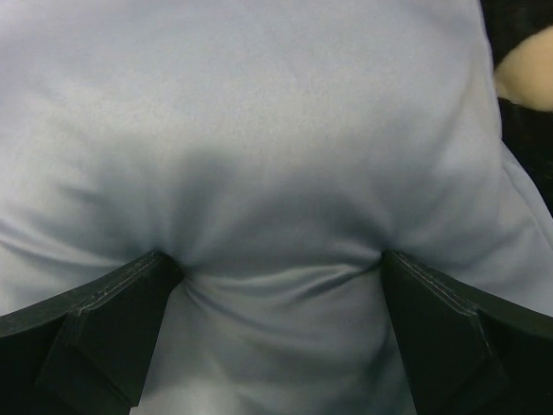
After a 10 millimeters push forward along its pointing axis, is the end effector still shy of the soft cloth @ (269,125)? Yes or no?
yes
